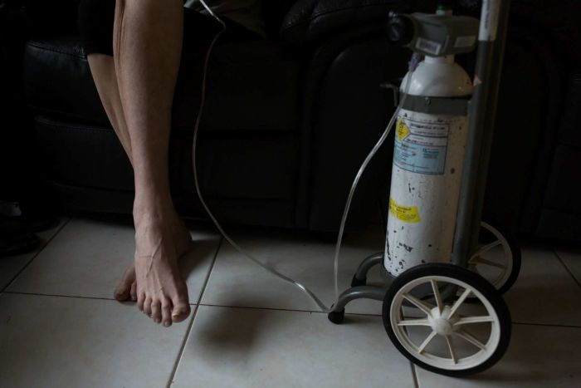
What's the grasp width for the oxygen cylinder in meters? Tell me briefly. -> The width across the oxygen cylinder works out to 0.1 m.
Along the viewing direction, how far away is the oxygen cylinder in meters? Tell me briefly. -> In camera coordinates, the oxygen cylinder has a depth of 1.3 m.
